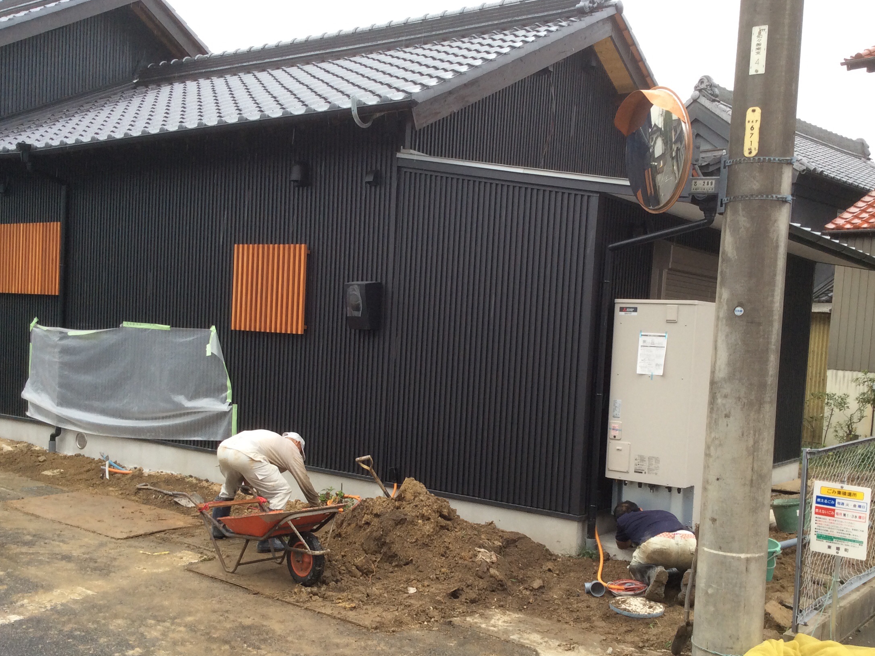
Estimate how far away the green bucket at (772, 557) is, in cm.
684.0
